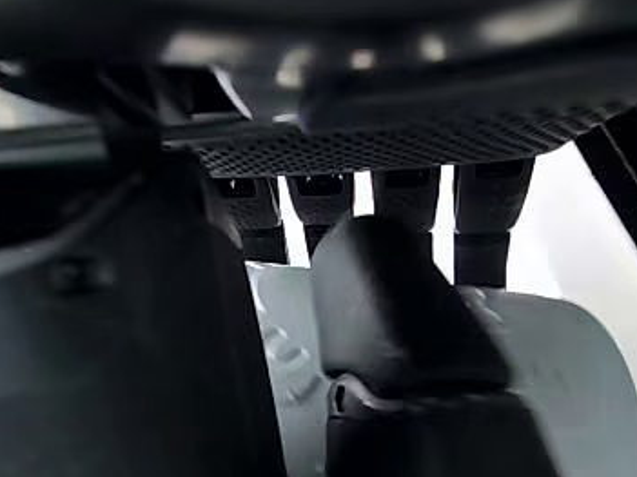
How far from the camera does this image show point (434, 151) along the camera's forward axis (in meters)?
0.088

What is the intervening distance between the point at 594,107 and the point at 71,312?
0.061 metres

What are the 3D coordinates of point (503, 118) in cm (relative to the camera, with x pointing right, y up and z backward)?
(2.4, 1.5, -7.3)

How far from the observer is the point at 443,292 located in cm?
7.9

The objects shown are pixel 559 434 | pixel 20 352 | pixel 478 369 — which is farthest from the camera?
pixel 559 434

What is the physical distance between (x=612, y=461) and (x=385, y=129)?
0.072 m

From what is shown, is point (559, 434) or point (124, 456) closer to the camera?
point (124, 456)

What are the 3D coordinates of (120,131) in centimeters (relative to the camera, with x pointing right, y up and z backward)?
(-2.0, 1.0, -5.8)

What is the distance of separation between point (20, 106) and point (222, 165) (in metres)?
0.033

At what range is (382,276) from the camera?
0.081m

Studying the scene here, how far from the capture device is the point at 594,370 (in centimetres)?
10.0

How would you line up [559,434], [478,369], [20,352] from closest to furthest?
[20,352]
[478,369]
[559,434]

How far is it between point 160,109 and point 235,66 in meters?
0.012

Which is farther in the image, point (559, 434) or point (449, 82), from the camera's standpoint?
point (559, 434)

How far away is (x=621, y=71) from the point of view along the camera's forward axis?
0.059 m

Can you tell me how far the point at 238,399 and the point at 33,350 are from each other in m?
0.022

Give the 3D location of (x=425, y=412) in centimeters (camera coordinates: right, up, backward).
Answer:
(1.3, -2.1, -6.2)

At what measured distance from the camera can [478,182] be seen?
116 mm

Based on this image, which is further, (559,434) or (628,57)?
(559,434)

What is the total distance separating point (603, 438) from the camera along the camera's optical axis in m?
0.093

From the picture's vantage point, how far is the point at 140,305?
0.051 metres

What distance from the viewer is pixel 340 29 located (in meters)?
0.054
